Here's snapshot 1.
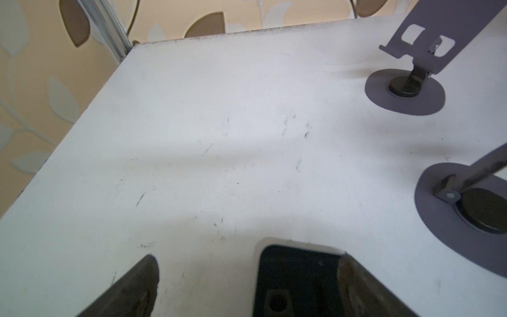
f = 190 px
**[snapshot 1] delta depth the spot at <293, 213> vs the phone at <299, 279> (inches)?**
1.1 inches

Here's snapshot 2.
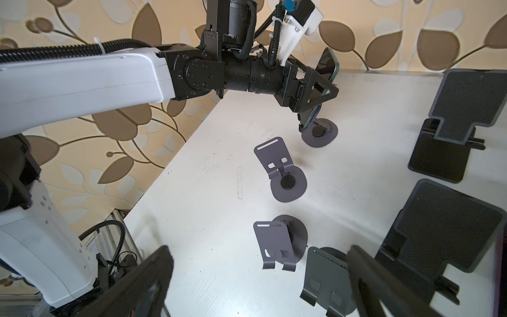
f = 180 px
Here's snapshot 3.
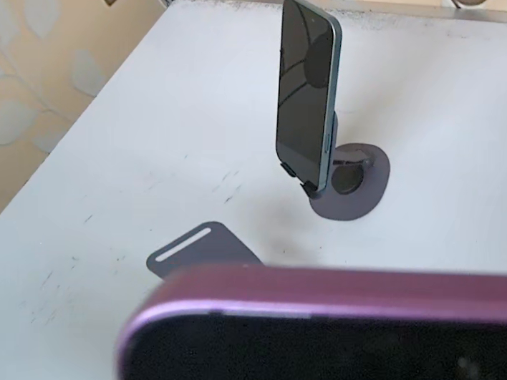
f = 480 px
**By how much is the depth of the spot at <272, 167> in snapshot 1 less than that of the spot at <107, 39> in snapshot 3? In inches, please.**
25.8 inches

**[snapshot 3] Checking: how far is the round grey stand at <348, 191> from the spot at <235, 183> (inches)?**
5.5 inches

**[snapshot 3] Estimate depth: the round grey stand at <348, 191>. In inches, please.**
18.4 inches

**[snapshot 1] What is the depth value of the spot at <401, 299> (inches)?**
5.0 inches

